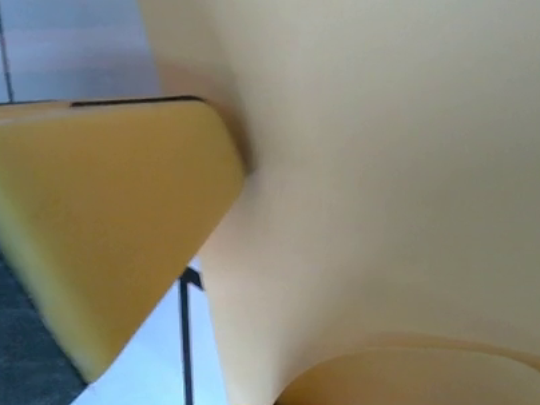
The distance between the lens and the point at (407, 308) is 6.9 centimetres.
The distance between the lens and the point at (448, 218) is 6.2 centimetres.
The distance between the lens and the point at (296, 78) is 7.6 centimetres.
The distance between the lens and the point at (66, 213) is 6.3 centimetres.
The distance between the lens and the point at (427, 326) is 6.7 centimetres.
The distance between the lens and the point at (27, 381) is 6.4 centimetres.
